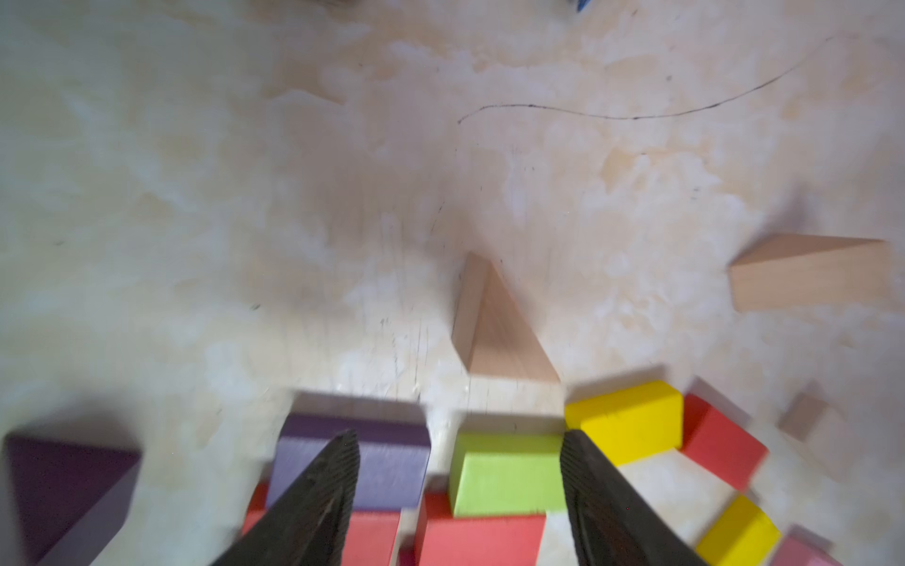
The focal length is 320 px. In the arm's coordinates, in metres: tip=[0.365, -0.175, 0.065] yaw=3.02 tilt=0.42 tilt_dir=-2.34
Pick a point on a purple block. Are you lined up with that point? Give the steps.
Purple block: pixel (394, 445)
Spot straight below the gripper: (425, 373)
Offset right in the picture ~ -0.016 m
Offset up in the picture ~ -0.021 m
Picture right, in the arm's axes = (cos(yaw), sin(yaw)) = (cos(3.02), sin(3.02)) = (-0.993, 0.121)
Picture up, in the arm's axes = (-sin(yaw), cos(yaw)) = (-0.121, -0.993)
Move = offset right * picture right + offset up * picture up = -0.016 * (-0.993, 0.121) + (-0.021) * (-0.121, -0.993) = (0.018, 0.019) m
New position = tip + move = (0.365, -0.175) + (0.018, 0.019) = (0.383, -0.156) m
Length of the move = sqrt(0.018**2 + 0.019**2) = 0.026 m
Lined up (within 0.02 m)? 0.026 >= 0.02, so no
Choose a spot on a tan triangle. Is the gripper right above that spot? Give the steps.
Tan triangle: pixel (495, 340)
Spot straight below the gripper: (425, 373)
Offset right in the picture ~ 0.021 m
Offset up in the picture ~ 0.023 m
Picture right, in the arm's axes = (cos(yaw), sin(yaw)) = (cos(3.02), sin(3.02)) = (-0.993, 0.121)
Picture up, in the arm's axes = (-sin(yaw), cos(yaw)) = (-0.121, -0.993)
Move = offset right * picture right + offset up * picture up = 0.021 * (-0.993, 0.121) + 0.023 * (-0.121, -0.993) = (-0.024, -0.020) m
New position = tip + move = (0.365, -0.175) + (-0.024, -0.020) = (0.341, -0.195) m
Length of the move = sqrt((-0.024)**2 + (-0.020)**2) = 0.031 m
Lined up (within 0.02 m)? 0.031 >= 0.02, so no
